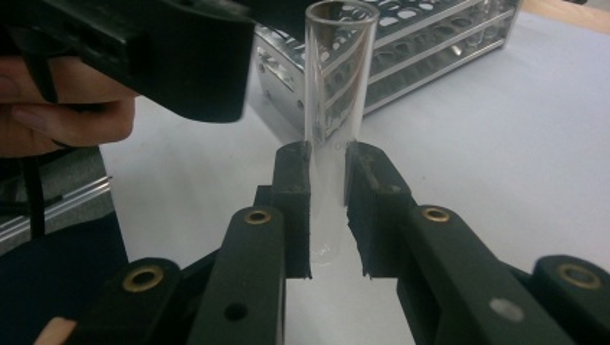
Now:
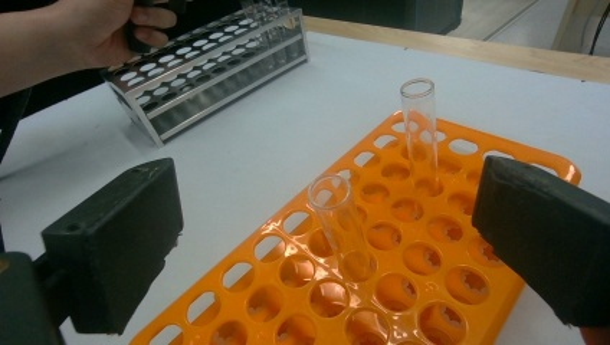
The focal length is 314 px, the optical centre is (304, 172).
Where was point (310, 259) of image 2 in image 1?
out of view
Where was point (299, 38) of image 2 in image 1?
[509, 16]
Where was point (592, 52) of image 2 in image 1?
out of view
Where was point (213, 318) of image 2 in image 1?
out of view
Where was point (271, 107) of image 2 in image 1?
[469, 112]
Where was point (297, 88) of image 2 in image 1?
[501, 89]
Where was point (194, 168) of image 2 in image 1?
hidden
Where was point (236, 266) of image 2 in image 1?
out of view
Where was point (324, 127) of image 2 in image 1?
[572, 166]
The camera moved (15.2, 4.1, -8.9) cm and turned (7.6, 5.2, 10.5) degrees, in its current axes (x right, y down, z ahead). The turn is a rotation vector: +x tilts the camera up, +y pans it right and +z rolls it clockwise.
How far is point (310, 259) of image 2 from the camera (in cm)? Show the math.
In image 1: out of view, so can't triangulate
Depth by eye ≈ 16.6 cm
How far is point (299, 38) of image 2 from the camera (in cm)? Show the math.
In image 1: (509, 16)
Lens distortion: small
With the camera's turn undone = (509, 16) rotated by (-7.6, -5.2, -10.5) degrees = (436, 43)
Parallax in x = 436 - 299 = 137 px
Pixels from centre = 436 - 304 = 132 px
Depth = (focal length * move right - pixels from centre * move ahead) / parallax = (314 * 15.2 - 132 * (-8.9)) / 137 = (4772.8 - (-1174.8)) / 137 = 5947.6 / 137 = 43.4 cm
